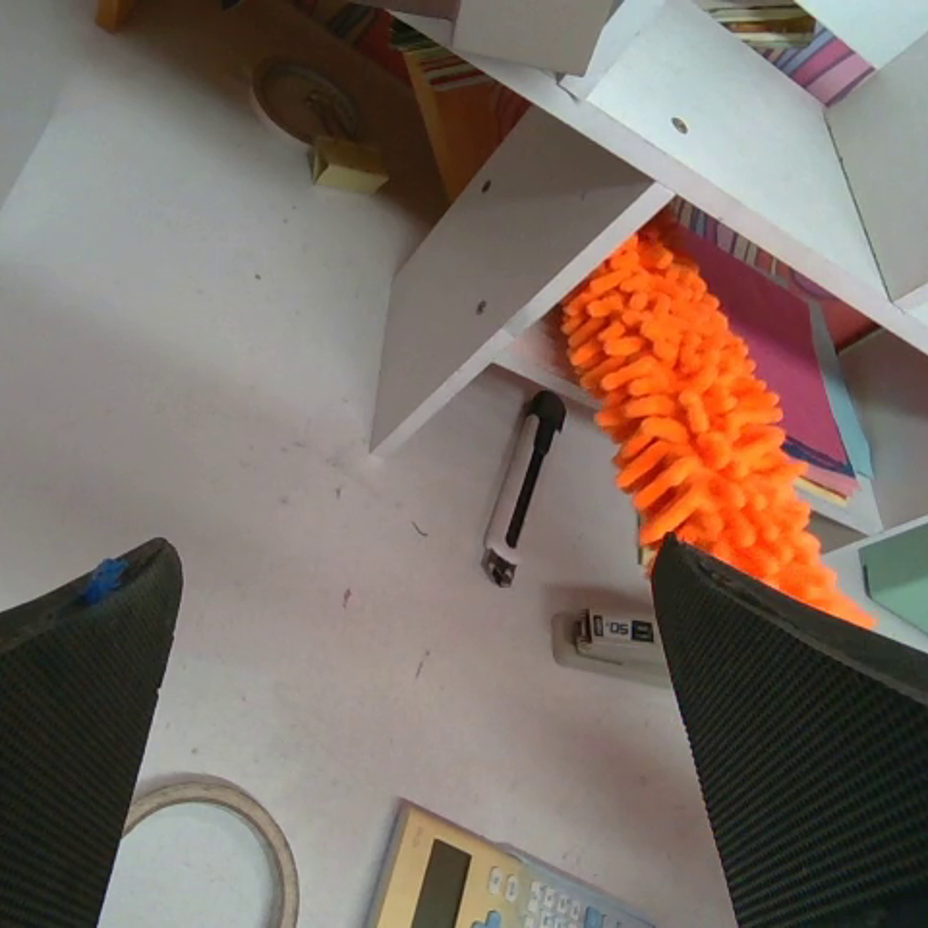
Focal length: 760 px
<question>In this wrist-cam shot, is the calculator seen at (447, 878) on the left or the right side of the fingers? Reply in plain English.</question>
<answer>Horizontally, the calculator seen at (447, 878) is offset from the gripper to the right.</answer>
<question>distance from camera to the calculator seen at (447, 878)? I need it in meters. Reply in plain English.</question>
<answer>From the viewpoint of this photo, the calculator seen at (447, 878) is 0.358 m away.</answer>
